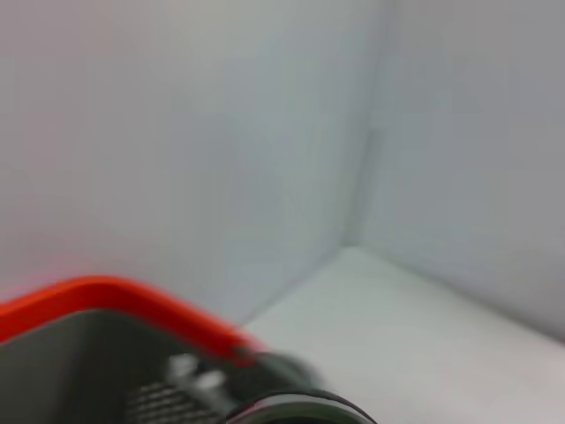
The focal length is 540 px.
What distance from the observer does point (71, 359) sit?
15.60 inches

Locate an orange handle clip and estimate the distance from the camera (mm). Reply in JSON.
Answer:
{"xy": [115, 301], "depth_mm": 385}

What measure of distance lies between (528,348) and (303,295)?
0.308 m

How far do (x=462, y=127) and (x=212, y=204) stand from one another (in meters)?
0.405

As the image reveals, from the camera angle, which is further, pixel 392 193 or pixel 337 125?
pixel 392 193

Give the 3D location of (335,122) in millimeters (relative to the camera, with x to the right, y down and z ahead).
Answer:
(76, -120, 697)

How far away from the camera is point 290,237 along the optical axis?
2.317 ft

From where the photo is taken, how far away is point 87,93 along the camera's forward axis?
35.1 cm

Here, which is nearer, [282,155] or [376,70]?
[282,155]

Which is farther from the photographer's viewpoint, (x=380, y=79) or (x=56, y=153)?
(x=380, y=79)

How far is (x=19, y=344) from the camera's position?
356mm

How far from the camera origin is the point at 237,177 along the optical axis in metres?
0.543

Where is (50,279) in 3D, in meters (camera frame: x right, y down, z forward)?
(-0.157, 0.045, 0.377)

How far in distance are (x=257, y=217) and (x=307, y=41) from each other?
197 mm

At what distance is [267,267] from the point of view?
2.229ft

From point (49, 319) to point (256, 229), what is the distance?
0.945 feet

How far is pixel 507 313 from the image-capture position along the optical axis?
2.609 feet

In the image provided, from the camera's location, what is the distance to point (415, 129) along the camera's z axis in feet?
2.549
